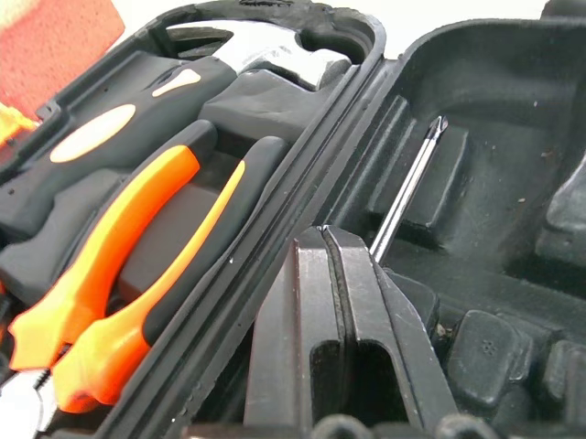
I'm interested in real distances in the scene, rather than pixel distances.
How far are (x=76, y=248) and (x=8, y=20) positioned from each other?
181mm

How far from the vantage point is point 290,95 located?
0.137m

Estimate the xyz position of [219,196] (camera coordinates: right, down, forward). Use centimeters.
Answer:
(-2.3, -0.8, 11.1)

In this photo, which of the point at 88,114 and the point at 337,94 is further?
the point at 88,114

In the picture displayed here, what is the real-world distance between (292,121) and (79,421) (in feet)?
0.353

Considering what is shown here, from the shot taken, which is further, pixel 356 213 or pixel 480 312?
pixel 356 213

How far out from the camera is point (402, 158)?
0.401 feet

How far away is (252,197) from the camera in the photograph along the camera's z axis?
0.108 m

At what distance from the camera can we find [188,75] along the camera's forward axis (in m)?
0.153

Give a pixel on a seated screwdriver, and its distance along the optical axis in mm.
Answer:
(402, 192), 113 mm

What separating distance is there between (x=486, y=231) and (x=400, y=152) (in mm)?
38

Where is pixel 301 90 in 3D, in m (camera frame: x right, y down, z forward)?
(0.003, -0.051, 0.138)

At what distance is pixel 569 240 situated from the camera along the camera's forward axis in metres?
0.090

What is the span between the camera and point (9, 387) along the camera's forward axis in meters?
0.093

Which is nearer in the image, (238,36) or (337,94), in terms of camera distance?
(337,94)

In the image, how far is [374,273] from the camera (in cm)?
7.2

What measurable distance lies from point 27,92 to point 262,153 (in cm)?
18.9

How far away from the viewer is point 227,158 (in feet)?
0.450
